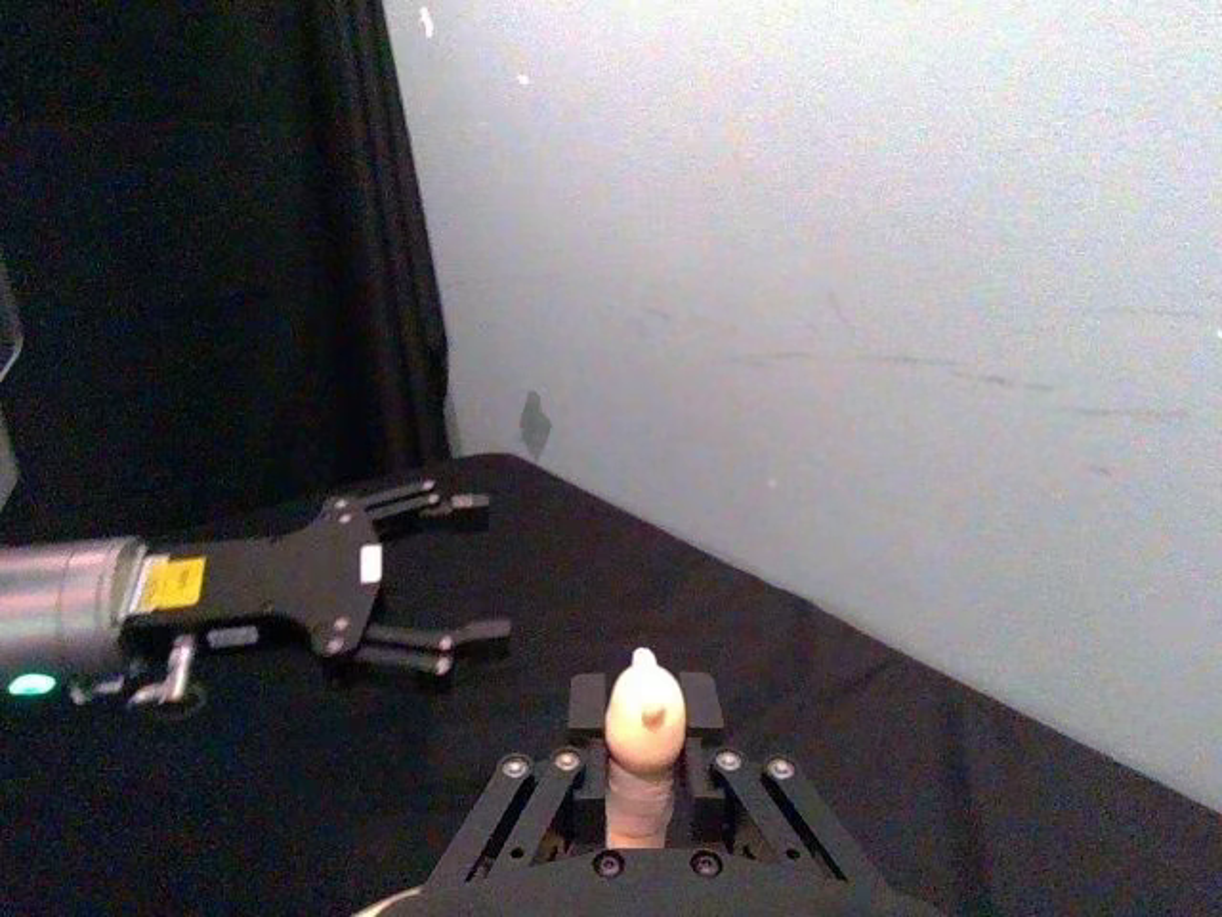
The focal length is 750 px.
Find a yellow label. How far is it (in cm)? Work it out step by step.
Location: (172, 581)
Opposite edges: (145, 584), (204, 582)
Size in the image = sqrt((204 - 145)**2 + (584 - 582)**2) = 59 px
True size ~ 2.3 cm
Depth = focal length * true size / size in the image = 750 * 2.3 / 59 = 29.2 cm
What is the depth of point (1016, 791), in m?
0.348
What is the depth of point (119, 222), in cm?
78.0
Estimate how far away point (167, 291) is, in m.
0.819
